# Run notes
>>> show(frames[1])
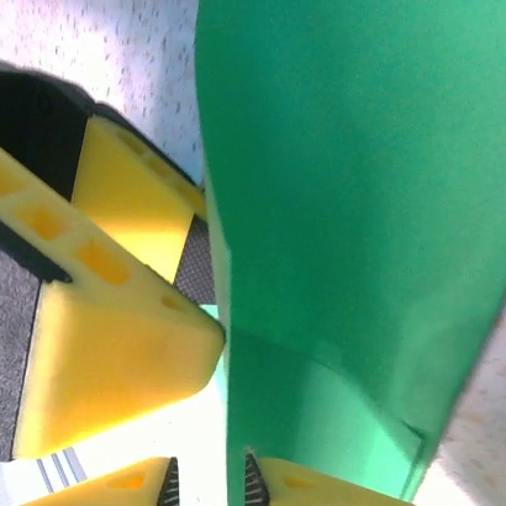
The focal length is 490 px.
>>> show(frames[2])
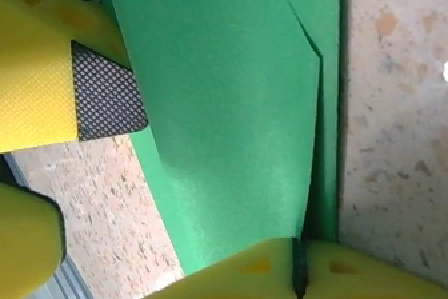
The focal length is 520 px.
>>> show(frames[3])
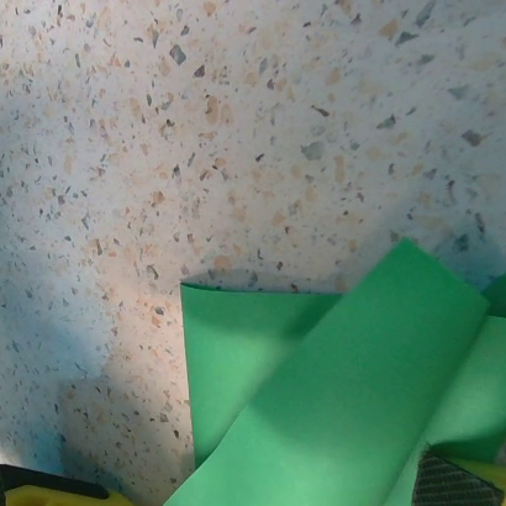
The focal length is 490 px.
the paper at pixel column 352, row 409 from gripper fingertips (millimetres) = 30
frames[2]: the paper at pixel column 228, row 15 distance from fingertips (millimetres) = 46
